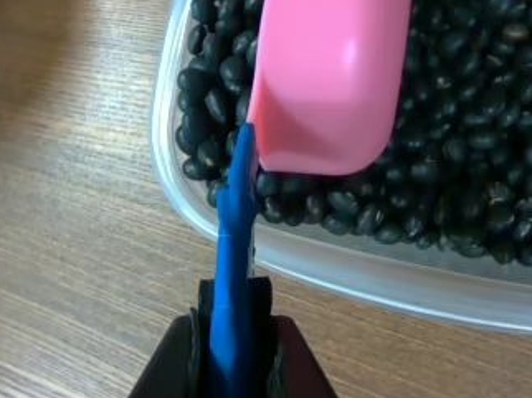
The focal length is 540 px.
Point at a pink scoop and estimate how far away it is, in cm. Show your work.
Pixel: (332, 38)
Edge pixels: (258, 40), (401, 61)
Size in the image = sqrt((401 - 258)^2 + (61 - 40)^2) = 145 px
Real size ≈ 3.8 cm
Depth = focal length * real size / size in the image = 540 * 3.8 / 145 = 14.2 cm
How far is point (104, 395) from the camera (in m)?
0.252
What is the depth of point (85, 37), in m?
0.278
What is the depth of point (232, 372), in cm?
7.6
